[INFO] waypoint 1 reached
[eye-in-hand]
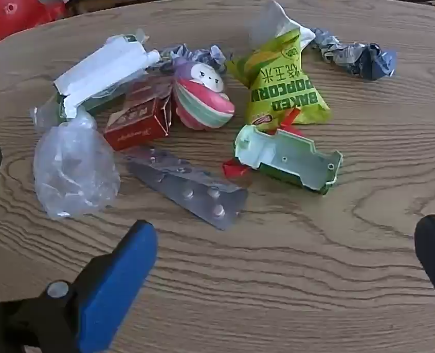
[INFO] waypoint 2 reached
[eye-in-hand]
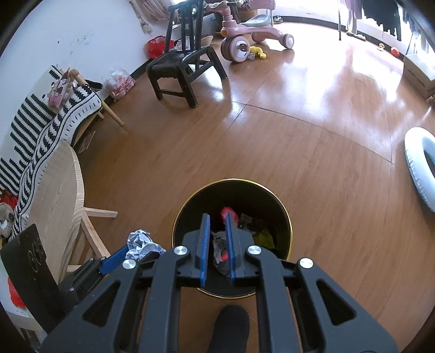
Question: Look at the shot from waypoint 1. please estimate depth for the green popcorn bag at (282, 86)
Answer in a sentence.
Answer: It's roughly 24.9cm from the lens.

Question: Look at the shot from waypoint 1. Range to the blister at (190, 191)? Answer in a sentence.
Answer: That's 24.5cm.

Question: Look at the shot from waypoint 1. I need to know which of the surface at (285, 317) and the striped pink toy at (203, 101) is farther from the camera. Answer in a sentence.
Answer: The striped pink toy at (203, 101) is the more distant one.

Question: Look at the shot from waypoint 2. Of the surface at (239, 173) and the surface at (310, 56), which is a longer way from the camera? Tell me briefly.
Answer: Probably the surface at (310, 56).

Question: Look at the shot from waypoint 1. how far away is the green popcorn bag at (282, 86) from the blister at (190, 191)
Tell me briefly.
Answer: Close to 11.4cm.

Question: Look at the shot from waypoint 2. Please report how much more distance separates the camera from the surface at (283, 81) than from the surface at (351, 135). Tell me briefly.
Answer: Roughly 26.0cm farther from the camera.

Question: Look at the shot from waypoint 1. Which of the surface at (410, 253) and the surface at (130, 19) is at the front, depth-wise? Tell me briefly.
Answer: Should be the surface at (410, 253).

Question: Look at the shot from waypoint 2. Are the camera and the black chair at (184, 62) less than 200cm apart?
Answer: yes

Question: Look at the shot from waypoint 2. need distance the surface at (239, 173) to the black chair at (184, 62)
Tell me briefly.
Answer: About 65.0cm.

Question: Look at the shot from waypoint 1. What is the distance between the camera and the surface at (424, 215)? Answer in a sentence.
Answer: The surface at (424, 215) sits about 19.6cm away.

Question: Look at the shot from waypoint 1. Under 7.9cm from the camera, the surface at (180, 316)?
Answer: no

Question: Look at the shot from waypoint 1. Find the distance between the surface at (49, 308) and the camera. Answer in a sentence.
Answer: It's roughly 7.0cm from the lens.

